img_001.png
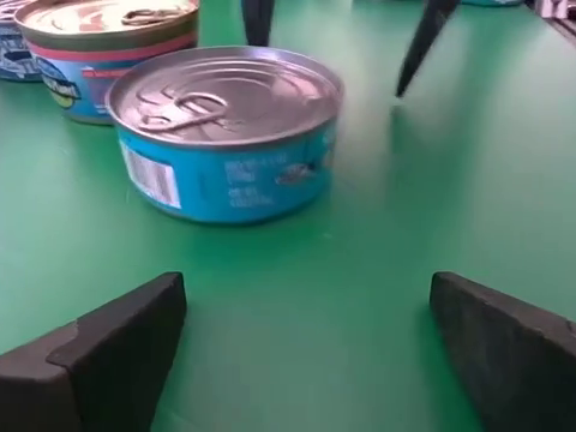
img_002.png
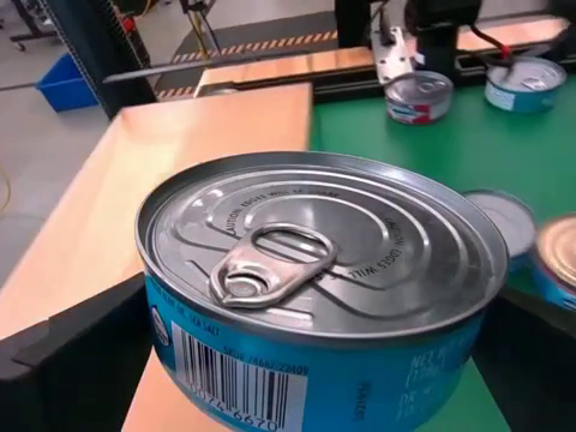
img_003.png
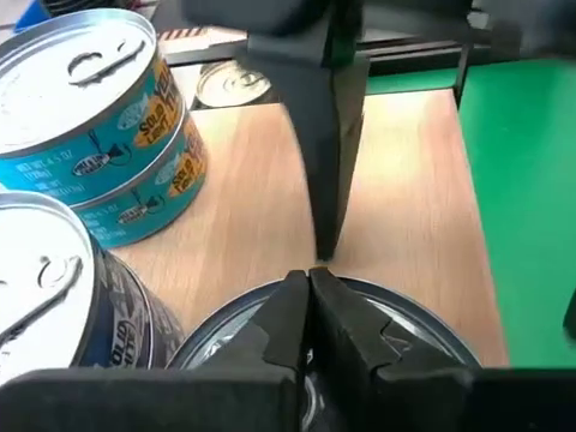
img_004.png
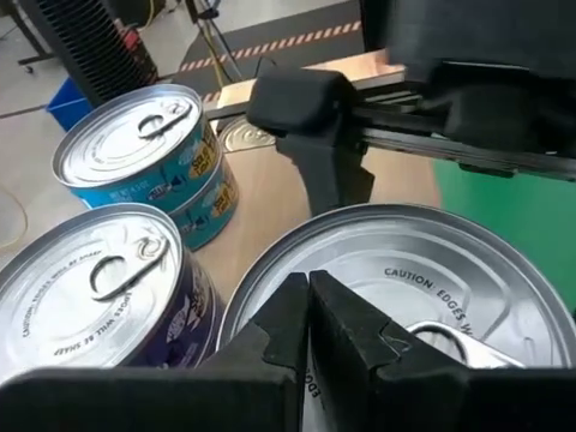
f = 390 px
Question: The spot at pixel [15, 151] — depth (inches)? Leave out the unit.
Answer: 84.6

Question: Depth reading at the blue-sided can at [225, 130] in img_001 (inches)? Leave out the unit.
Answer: 4.8

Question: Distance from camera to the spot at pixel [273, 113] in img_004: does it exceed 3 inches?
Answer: Yes

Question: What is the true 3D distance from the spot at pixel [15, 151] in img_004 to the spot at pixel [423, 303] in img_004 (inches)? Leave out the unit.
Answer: 103.3

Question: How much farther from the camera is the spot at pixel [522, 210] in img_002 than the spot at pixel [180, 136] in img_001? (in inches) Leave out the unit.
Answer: 9.6

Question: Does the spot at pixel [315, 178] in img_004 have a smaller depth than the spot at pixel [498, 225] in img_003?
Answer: Yes

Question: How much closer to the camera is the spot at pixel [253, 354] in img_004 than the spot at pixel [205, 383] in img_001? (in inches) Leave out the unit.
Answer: 1.4

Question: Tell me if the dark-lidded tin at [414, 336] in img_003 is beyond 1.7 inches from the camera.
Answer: Yes

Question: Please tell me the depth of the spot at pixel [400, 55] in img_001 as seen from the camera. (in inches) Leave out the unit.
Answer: 10.8

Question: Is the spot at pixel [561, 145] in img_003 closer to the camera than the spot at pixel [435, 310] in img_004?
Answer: No

